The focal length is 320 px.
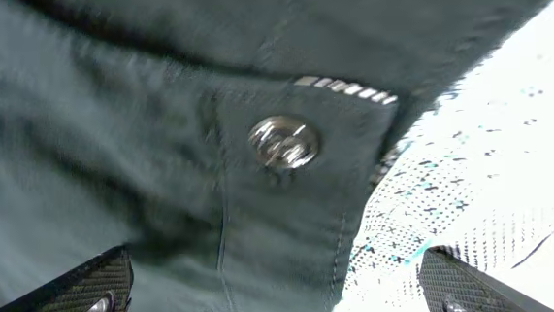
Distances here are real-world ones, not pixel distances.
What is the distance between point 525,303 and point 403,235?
3.2cm

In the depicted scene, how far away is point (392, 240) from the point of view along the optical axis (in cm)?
9.1

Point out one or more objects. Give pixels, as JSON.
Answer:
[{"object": "small metal button", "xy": [282, 141]}]

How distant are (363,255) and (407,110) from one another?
0.156 feet

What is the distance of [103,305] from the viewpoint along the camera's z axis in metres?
0.081

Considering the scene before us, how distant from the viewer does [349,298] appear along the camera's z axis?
0.106 m

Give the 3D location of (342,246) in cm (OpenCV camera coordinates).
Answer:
(2.0, 2.7, 9.6)

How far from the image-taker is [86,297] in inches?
2.90

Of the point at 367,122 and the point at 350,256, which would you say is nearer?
the point at 367,122

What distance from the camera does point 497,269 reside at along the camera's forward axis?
3.50 inches

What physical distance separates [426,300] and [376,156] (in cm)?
5.0

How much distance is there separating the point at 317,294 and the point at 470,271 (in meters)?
0.050

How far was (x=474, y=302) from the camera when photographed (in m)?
0.071

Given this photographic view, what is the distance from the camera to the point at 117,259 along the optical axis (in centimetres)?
8.7

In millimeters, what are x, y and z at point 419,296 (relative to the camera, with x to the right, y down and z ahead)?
(46, 45, 100)

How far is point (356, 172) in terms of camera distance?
0.084 m
